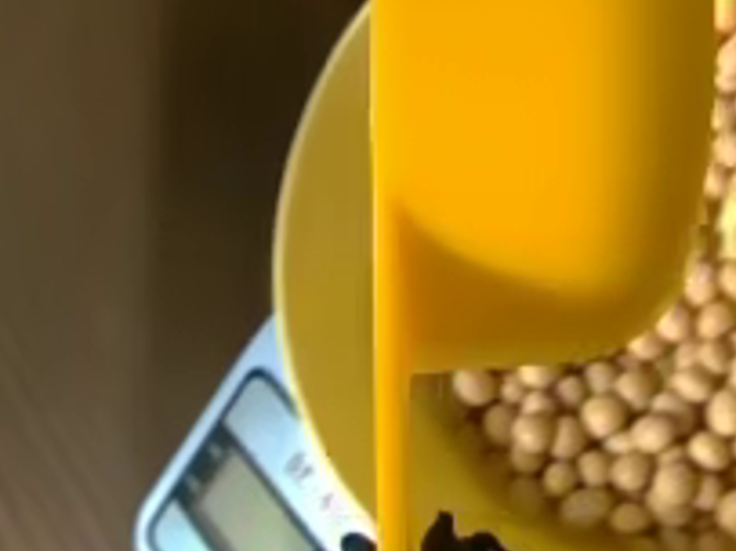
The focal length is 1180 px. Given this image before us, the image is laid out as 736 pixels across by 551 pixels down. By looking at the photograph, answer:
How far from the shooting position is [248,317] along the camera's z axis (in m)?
0.30

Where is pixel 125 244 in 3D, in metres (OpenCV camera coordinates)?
(-0.069, -0.009, 0.335)

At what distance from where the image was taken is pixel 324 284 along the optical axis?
20.8 centimetres

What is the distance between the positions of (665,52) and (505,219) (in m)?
0.02

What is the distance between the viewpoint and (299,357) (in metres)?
0.20

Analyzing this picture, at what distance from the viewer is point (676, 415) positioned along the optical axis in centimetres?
18.9

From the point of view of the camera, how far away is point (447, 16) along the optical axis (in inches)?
3.81

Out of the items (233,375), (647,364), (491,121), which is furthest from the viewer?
(233,375)

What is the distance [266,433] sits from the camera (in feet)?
0.88

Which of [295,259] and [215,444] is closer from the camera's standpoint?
[295,259]

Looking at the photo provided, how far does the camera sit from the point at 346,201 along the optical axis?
8.24 inches

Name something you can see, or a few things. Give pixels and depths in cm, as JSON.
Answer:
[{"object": "bright yellow measuring spoon", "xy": [538, 19], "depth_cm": 9.7}]

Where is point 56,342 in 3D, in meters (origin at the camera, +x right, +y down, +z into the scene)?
(-0.090, 0.019, 0.342)

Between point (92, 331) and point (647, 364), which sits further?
point (92, 331)

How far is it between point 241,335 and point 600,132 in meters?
0.22

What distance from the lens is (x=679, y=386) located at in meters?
0.19

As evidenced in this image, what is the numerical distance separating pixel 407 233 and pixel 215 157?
23.3cm

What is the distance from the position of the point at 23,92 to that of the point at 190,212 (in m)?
0.09
